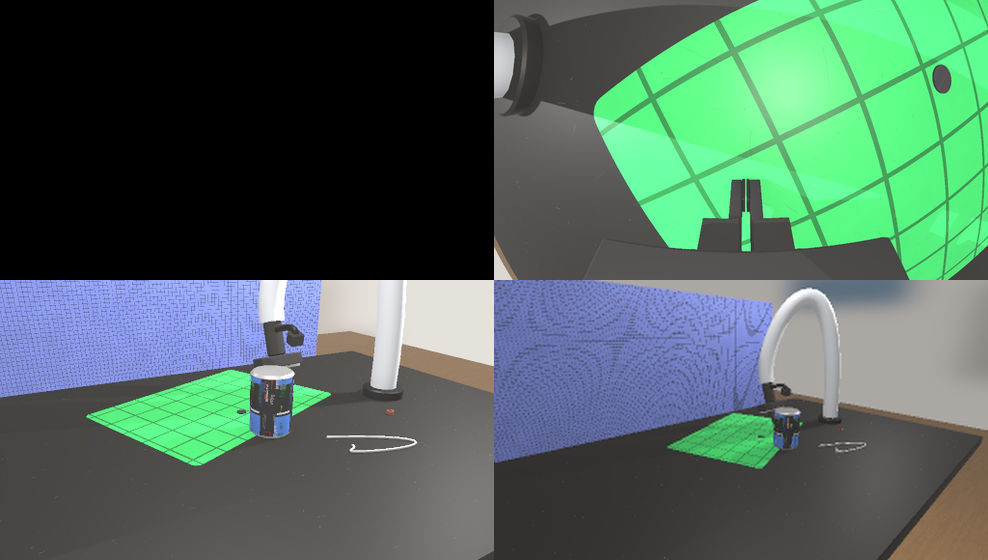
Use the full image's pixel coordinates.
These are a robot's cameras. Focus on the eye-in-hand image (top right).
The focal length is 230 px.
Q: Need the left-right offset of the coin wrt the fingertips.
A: right: 12.8 centimetres
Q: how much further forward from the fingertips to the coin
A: approximately 1.2 centimetres
